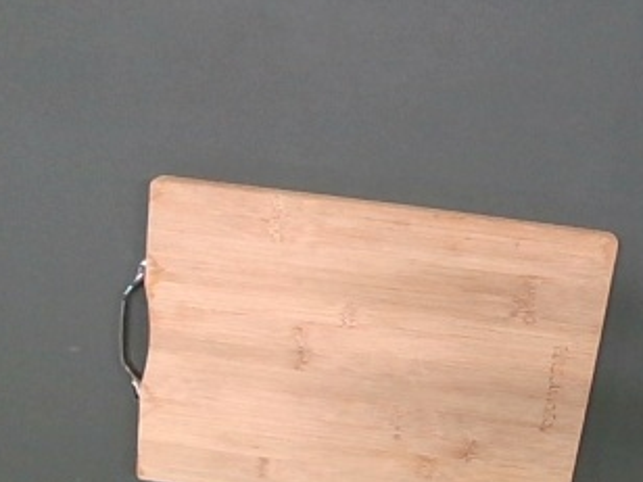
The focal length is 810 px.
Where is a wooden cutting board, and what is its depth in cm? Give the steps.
Pixel: (372, 380)
Opposite edges: (148, 328), (591, 386)
Size in pixels = √((591 − 148)² + (386 − 328)²) = 447 px
Actual size ≈ 32.5 cm
Distance from the camera = focal length × actual size ÷ size in pixels = 810 × 32.5 ÷ 447 = 58.9 cm
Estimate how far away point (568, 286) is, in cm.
56.8
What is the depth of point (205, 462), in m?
0.616
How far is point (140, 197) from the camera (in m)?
0.583
